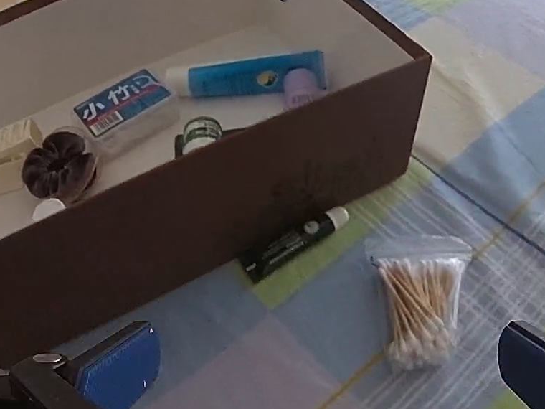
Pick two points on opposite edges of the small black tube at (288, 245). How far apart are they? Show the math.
True span ≈ 8.5 cm
Opposite edges: (245, 272), (346, 210)
Span in the image = √((346 − 245)² + (272 − 210)²) = 119 px
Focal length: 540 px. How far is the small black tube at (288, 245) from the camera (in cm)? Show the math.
Depth = focal length × true span / span in the image = 540 × 8.5 / 119 = 38.6 cm
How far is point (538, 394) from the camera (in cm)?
10.7
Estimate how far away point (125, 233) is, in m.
0.285
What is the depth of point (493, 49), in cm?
52.1
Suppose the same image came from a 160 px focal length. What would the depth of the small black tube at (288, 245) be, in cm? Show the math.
Depth = focal length × true span / span in the image = 160 × 8.5 / 119 = 11.4 cm
